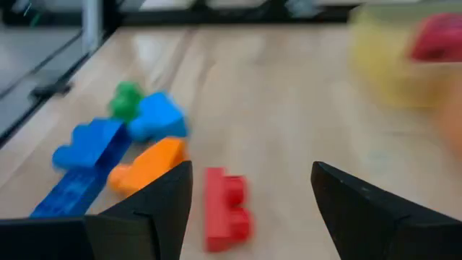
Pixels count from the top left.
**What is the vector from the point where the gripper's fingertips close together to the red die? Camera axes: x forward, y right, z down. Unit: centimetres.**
(16.2, 22.8, -12.9)

